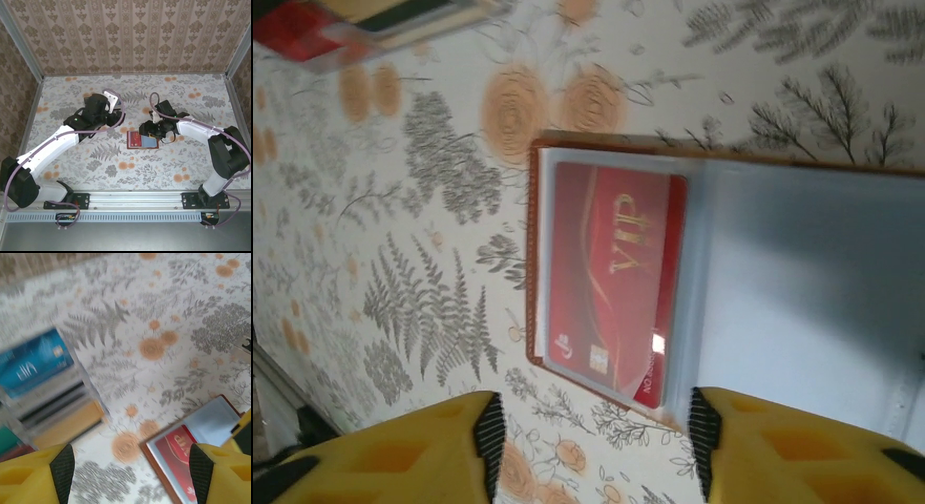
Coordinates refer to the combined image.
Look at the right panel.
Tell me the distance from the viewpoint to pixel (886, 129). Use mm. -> ~102 mm
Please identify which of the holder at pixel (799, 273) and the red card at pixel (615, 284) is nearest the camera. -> the holder
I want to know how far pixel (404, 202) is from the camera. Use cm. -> ~24.6 cm
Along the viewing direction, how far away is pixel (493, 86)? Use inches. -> ~7.1 in
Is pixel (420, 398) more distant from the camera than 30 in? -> nope
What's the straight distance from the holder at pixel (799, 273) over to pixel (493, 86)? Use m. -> ~0.146 m
